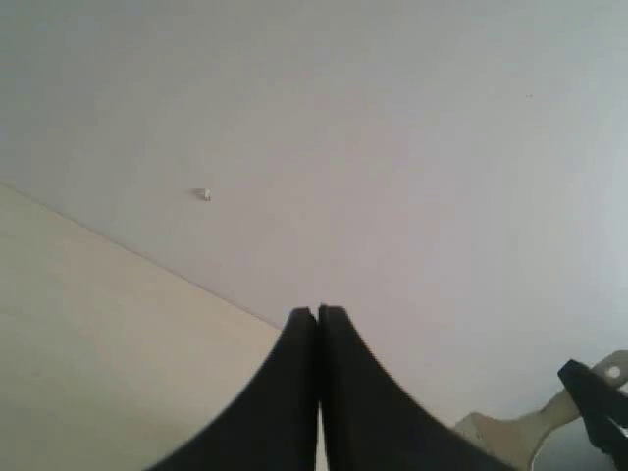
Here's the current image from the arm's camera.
The actual distance between the point at [528, 122] and the point at [537, 221] is close to 16.8 centimetres.
Between the point at [537, 221] and the point at [186, 139], the greater distance from the camera belongs to the point at [537, 221].
From the lens, the point at [57, 97] is about 53.3 centimetres away.
Of the point at [528, 122] and the point at [574, 340], the one sitting further away is the point at [574, 340].
